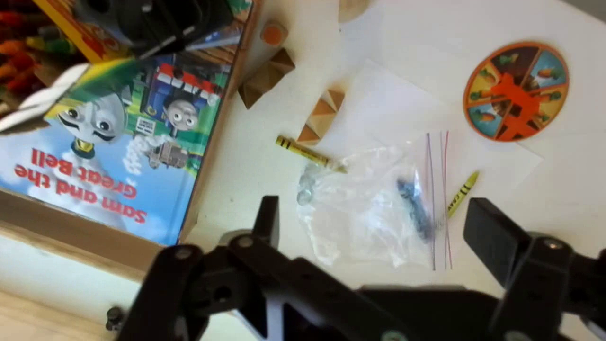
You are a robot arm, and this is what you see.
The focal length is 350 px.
viewer distance to the colourful disc located at (515,92): 13 inches
straight-line distance the colourful disc located at (515,92) to the picture book located at (114,156): 15 inches
depth to the picture book located at (114,156): 13 inches
